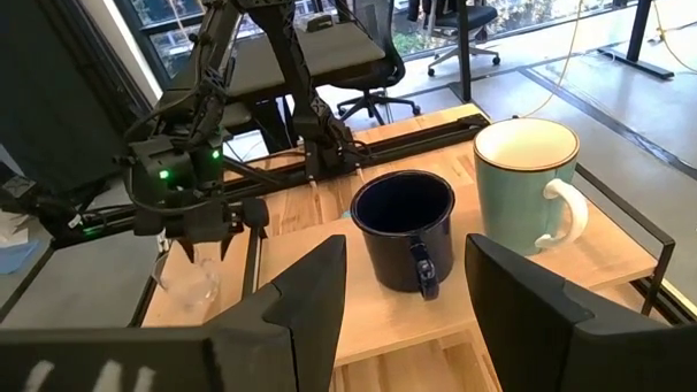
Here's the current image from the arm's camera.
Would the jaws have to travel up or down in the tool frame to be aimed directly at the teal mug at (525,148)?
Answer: Down.
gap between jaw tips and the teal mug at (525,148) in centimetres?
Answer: 27.6cm.
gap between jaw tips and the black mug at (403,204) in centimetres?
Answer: 30.7cm.
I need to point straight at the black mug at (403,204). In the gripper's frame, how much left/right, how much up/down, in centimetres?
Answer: Right: 2.1cm, then down: 10.9cm.
